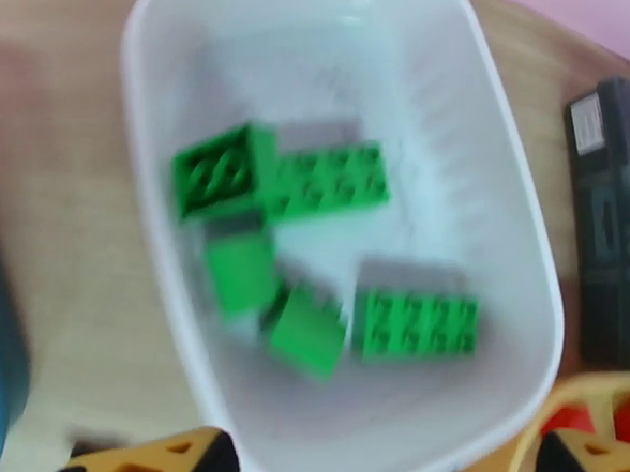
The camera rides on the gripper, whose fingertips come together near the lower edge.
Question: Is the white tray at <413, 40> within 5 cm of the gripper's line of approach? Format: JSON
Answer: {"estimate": false}

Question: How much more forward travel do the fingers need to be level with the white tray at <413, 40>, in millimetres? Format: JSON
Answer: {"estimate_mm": 202}

